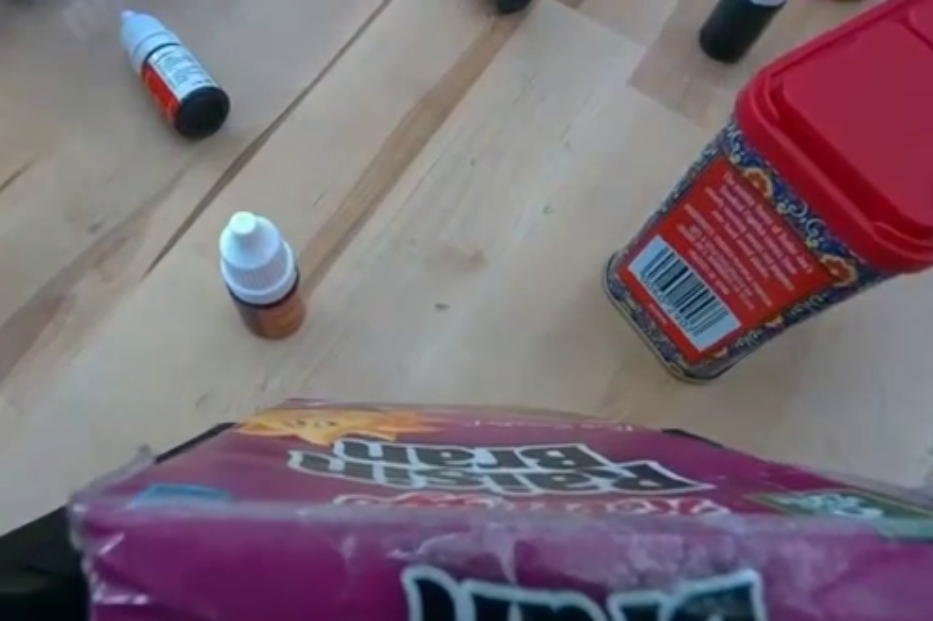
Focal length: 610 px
Measured left/right from the fingertips, the red Smoked Paprika tin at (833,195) sits 3 in to the right.
To bring the tool in line with the pink carton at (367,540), nudge it left.
In the camera picture, the jaws need to travel toward the red Smoked Paprika tin by going up.
